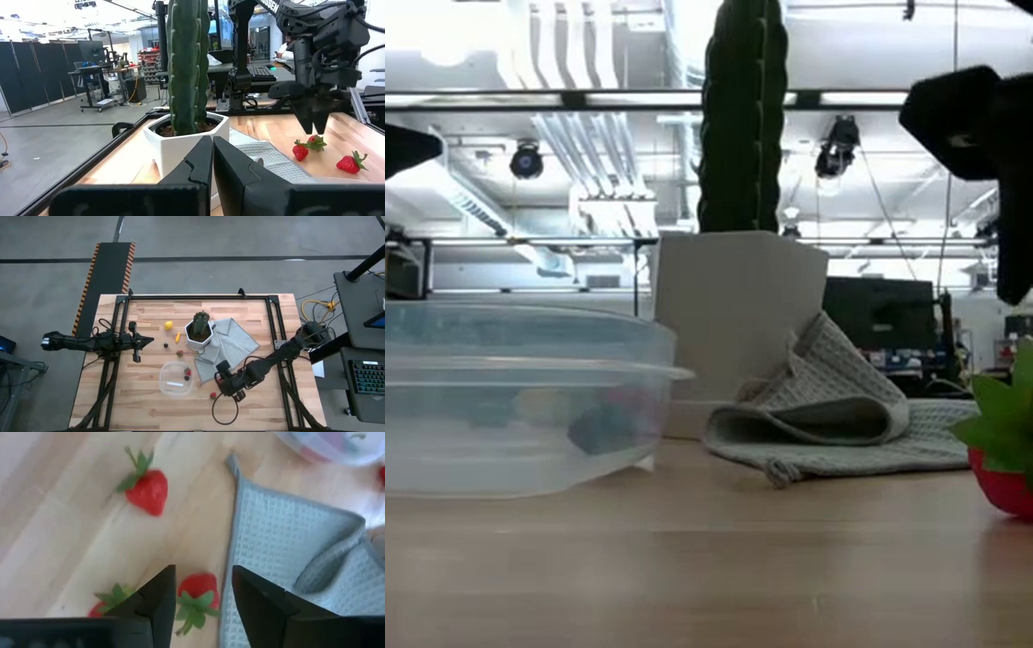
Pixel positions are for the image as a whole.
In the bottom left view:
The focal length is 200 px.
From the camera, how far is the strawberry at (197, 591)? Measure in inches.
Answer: roughly 6.5 inches
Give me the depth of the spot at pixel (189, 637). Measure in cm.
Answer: roughly 16.9 centimetres
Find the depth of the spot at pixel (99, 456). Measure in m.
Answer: roughly 0.154 metres
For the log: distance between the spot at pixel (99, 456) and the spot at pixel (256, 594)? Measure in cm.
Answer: roughly 14.9 centimetres
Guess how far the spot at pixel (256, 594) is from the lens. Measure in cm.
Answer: roughly 7.9 centimetres
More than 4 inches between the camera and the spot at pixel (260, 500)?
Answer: yes
